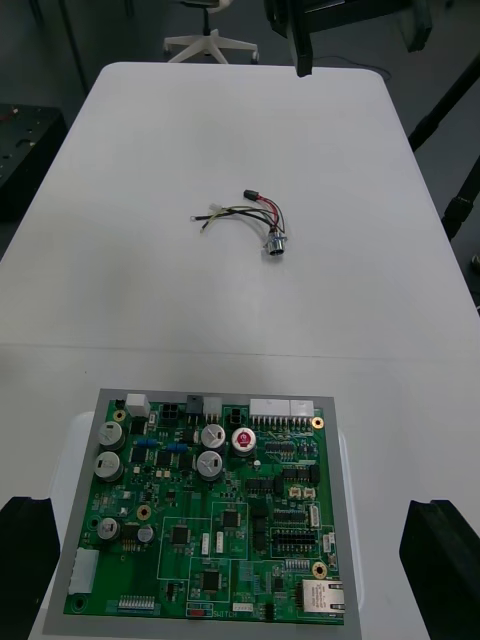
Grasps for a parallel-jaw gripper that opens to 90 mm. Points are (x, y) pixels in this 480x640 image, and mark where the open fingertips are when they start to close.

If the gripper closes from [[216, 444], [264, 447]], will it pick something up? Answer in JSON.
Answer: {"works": false, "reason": "blocked"}

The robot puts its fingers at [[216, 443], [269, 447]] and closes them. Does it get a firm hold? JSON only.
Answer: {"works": false, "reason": "blocked"}

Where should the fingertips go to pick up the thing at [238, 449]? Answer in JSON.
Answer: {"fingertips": [[240, 469], [243, 422]]}

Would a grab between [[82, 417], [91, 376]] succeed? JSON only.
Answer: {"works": false, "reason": "misses"}

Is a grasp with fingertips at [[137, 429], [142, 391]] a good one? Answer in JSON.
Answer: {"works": true}

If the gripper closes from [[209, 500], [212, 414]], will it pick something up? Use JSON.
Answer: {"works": true}

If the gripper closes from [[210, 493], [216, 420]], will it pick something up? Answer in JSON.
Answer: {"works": true}

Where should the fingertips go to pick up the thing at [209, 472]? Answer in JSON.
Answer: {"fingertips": [[207, 422], [217, 490]]}

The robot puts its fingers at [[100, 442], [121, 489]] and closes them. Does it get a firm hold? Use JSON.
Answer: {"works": false, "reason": "blocked"}

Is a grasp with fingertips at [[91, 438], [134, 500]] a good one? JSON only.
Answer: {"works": false, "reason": "blocked"}

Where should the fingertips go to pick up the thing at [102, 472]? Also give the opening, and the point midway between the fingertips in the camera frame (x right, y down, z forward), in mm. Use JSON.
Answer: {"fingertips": [[72, 466], [151, 469]], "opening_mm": 59, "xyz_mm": [-89, 107, 285]}

